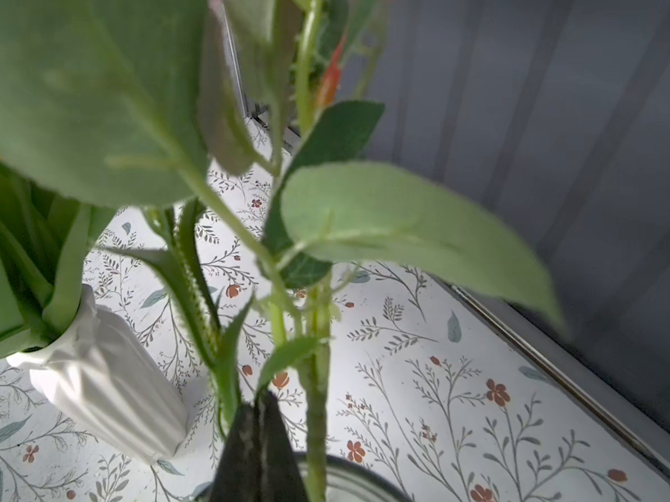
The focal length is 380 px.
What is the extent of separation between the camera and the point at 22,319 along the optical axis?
14.1 centimetres

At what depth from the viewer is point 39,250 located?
0.140m

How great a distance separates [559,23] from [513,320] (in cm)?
23.4

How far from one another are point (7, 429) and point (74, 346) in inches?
9.30

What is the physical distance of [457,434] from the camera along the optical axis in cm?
33.1

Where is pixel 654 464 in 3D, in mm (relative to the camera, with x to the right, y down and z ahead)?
(217, 137, 330)

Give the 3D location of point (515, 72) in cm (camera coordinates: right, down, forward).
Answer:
(12.7, -12.2, 29.2)

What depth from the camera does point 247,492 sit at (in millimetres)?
69

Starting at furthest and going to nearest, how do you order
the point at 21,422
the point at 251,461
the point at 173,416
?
the point at 21,422
the point at 173,416
the point at 251,461

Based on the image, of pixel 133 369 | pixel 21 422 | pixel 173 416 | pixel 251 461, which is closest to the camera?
pixel 251 461

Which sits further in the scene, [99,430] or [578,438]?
[578,438]

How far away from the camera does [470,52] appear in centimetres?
31.0

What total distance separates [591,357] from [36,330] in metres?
0.410

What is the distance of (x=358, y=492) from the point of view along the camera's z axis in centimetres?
12.2

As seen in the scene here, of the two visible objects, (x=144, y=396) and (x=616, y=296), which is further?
(x=616, y=296)

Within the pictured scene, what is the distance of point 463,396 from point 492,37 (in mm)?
262

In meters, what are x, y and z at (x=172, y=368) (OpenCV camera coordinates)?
(-0.160, 0.106, 0.354)

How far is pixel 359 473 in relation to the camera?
123 millimetres

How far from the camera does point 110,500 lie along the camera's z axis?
0.291 m

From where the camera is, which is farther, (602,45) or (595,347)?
(595,347)

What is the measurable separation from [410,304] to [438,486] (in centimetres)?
14.1

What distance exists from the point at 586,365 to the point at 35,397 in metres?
0.502

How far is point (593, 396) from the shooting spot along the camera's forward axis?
1.158 ft
